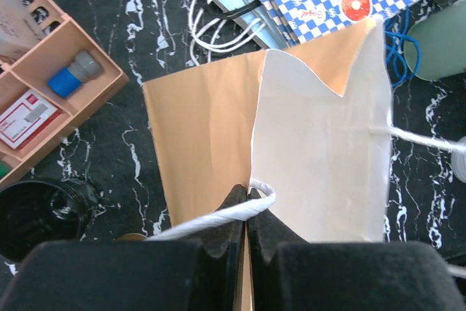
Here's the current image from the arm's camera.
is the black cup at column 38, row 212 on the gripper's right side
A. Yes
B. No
B

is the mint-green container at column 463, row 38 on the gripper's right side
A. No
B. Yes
B

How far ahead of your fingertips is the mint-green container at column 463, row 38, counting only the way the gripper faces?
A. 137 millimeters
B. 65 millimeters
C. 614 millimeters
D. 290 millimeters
D

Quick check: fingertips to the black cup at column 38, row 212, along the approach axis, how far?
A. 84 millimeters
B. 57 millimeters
A

